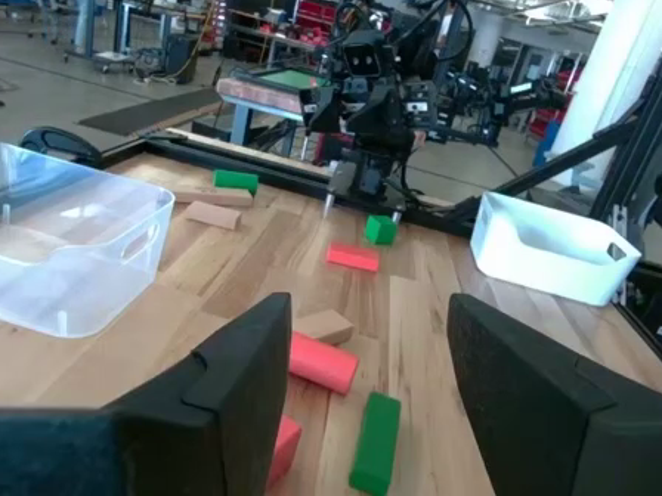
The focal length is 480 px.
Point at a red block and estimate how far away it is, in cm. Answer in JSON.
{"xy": [322, 363], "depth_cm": 35.3}
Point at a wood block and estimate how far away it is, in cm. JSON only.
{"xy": [204, 213], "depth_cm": 59.5}
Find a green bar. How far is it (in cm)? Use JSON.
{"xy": [371, 471], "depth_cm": 28.3}
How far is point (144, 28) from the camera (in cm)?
462.8
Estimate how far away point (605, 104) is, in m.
3.748
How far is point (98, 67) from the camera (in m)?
5.253
